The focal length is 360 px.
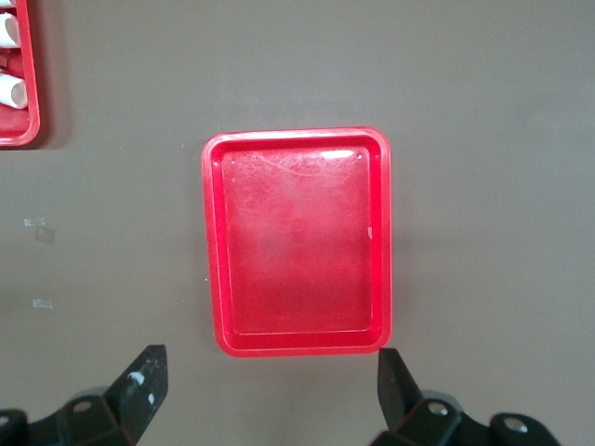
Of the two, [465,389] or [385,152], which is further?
[465,389]

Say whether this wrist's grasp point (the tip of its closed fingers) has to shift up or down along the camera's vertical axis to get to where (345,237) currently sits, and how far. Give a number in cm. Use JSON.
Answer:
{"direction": "up", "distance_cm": 4.0}

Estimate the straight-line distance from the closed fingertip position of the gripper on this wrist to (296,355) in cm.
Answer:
40.1

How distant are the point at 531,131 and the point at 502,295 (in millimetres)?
250

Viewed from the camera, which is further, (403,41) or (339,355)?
(339,355)

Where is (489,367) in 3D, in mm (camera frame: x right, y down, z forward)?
(302, 228, 569)

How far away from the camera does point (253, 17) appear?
506 millimetres

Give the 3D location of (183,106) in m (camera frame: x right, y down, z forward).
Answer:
(-0.170, -0.173, 0.524)

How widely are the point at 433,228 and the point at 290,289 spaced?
23.6 cm

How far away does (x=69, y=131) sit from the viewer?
53.2 cm

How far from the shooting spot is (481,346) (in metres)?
0.564

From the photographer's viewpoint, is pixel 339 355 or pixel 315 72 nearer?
pixel 315 72

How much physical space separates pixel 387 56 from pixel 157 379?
50.9 cm

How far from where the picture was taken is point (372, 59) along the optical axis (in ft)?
1.675

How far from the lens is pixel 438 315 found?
22.00 inches

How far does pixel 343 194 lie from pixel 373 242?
0.281 ft

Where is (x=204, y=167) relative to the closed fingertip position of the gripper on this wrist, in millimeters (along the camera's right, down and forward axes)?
(-123, -140, 342)

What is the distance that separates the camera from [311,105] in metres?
0.521

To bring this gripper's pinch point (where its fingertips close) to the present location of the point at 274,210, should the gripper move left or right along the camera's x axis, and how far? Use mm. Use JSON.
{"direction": "left", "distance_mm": 27}

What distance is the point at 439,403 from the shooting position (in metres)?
0.105

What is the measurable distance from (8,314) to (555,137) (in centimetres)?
88.5

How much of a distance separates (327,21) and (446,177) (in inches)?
11.07

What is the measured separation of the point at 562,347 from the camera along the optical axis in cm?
56.2

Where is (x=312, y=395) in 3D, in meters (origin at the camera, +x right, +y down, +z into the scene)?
(0.021, 0.278, 0.581)

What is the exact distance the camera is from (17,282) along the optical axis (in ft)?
1.855
